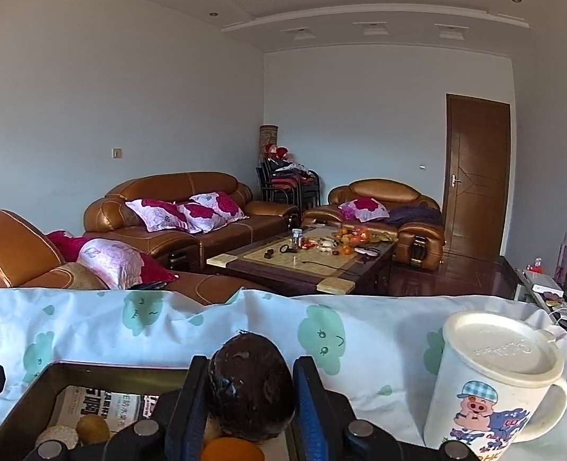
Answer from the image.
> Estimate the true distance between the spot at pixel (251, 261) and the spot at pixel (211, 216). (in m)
1.21
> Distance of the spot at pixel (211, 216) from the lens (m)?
2.81
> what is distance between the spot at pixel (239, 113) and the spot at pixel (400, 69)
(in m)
2.27
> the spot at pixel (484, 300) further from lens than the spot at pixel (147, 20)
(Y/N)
N
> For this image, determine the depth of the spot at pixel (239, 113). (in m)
4.21
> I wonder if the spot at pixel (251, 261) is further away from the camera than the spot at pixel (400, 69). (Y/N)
N
